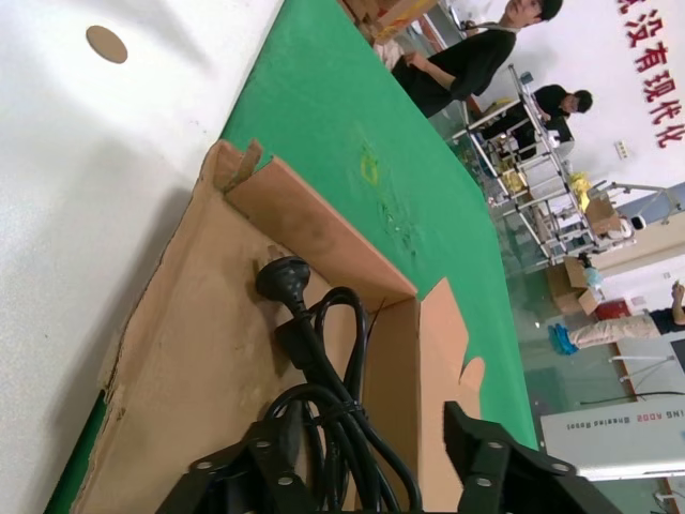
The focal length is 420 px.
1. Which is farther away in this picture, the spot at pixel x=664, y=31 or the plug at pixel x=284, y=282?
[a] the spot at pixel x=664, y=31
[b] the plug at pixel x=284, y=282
[a]
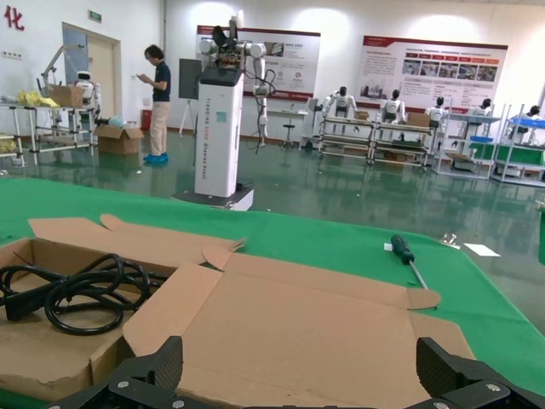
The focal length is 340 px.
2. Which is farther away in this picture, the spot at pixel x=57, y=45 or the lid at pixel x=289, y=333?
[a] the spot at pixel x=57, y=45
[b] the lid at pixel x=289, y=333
[a]
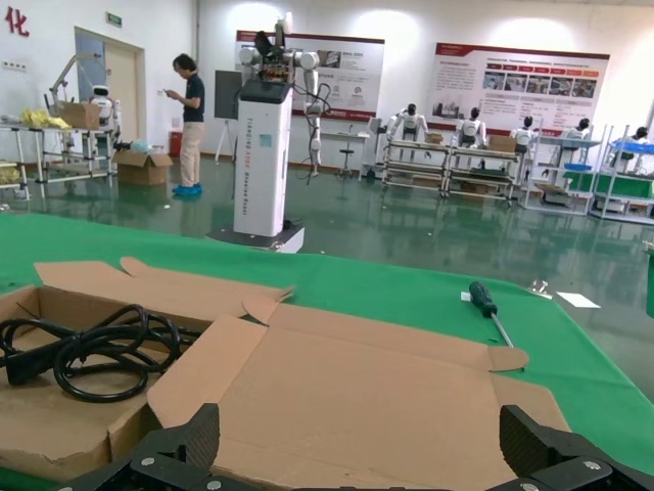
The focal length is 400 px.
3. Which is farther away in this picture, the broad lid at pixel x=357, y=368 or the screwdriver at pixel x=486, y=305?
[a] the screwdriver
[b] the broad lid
[a]
